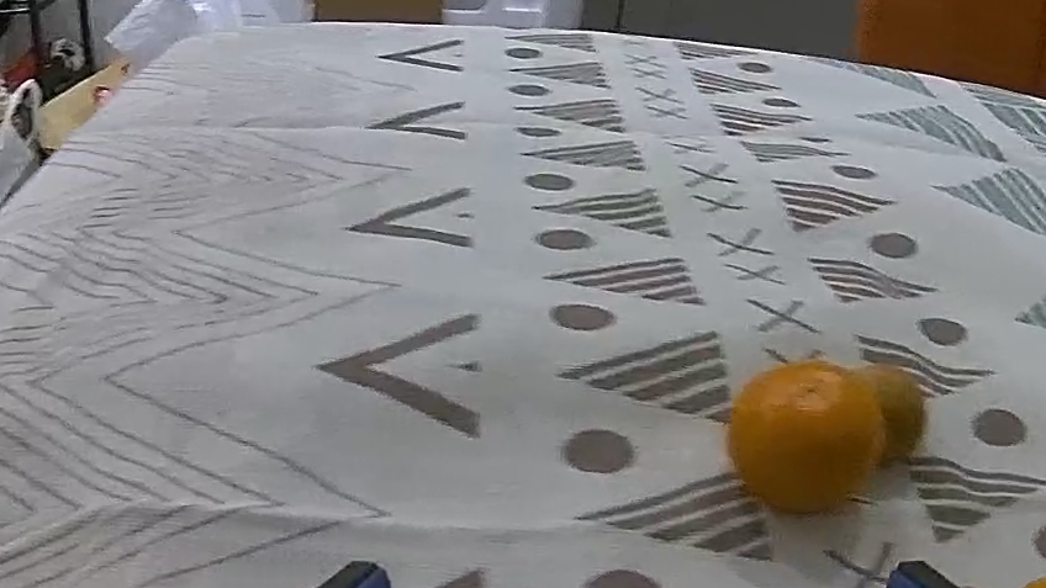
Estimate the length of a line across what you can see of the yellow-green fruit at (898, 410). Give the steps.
True span ≈ 2.7 cm
Endpoints: (886, 365), (911, 456)
Span in the image = √((911 - 886)² + (456 - 365)²) = 94 px
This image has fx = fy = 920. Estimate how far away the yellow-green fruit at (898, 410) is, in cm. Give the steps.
Distance from the camera = focal length × true span / span in the image = 920 × 2.7 / 94 = 26.4 cm
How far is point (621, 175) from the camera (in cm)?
35.5
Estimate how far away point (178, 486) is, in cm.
20.4
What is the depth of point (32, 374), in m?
0.223
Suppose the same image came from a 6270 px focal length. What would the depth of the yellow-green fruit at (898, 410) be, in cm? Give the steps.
Distance from the camera = focal length × true span / span in the image = 6270 × 2.7 / 94 = 180.1 cm
